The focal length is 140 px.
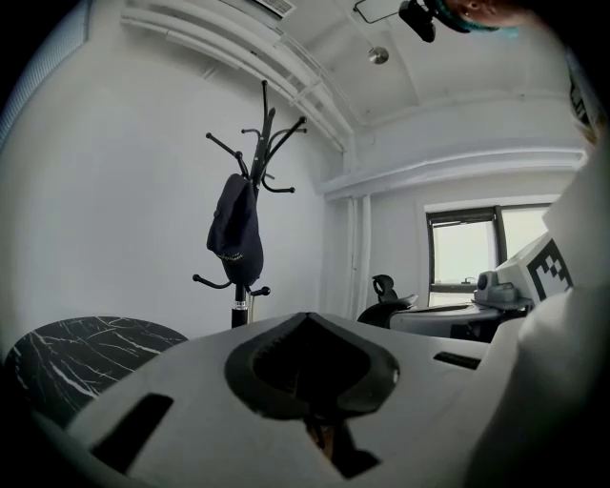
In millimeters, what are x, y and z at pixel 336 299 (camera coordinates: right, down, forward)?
(374, 680, 1631)

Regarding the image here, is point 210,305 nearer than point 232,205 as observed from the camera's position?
No

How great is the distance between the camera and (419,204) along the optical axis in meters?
1.344

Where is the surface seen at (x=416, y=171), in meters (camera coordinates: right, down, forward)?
(1.062, -0.688, 1.088)

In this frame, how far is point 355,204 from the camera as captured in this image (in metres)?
1.709

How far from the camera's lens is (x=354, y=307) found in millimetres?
1528

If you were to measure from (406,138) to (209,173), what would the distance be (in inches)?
85.85

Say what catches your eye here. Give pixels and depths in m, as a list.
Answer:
- umbrella (234, 234): 0.297 m
- rack (263, 143): 0.426 m

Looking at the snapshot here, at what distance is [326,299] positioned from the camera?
1687 millimetres

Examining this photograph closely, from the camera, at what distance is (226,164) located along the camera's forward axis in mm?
918

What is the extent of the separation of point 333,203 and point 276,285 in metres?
1.270

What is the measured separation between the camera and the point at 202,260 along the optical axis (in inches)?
31.62

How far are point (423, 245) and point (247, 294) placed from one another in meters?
1.677

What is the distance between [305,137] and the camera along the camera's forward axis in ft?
5.152

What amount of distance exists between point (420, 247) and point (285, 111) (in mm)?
2153

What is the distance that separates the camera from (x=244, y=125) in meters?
1.003

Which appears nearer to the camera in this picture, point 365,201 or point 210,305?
point 210,305

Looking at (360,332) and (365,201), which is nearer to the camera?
(360,332)
